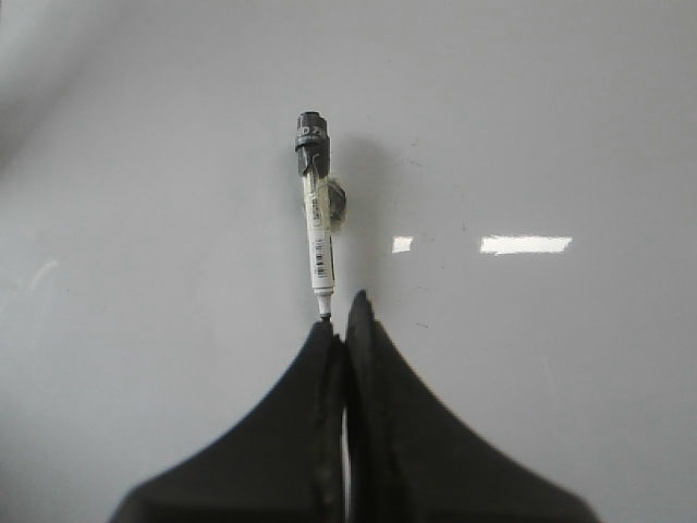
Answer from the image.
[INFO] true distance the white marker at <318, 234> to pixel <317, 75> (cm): 15.8
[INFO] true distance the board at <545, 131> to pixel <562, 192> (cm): 4.3
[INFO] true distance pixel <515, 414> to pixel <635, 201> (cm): 16.1
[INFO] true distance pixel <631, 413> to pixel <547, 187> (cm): 15.4
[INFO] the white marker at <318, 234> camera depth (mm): 260
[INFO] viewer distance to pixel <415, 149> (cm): 36.5
